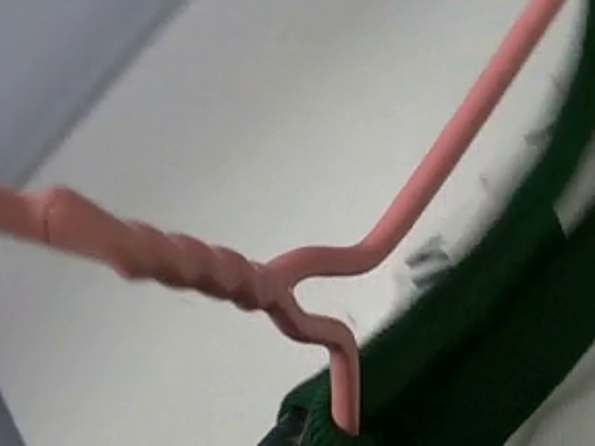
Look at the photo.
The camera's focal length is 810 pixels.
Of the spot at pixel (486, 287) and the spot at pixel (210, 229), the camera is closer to the spot at pixel (486, 287).
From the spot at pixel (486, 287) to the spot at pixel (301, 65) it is 47 centimeters.
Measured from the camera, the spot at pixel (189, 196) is 63 centimeters away.
